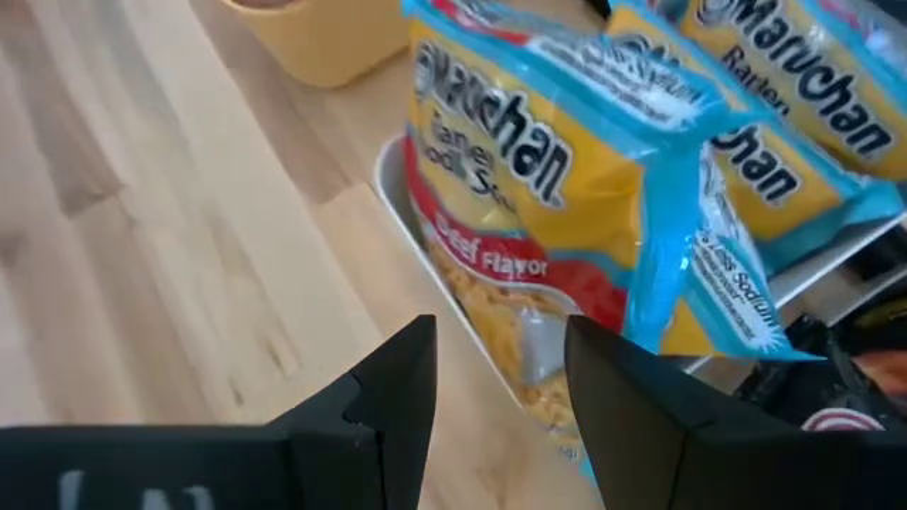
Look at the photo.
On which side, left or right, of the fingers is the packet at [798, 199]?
right
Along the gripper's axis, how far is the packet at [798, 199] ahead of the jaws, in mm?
60 millimeters
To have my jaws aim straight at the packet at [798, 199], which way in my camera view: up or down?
up
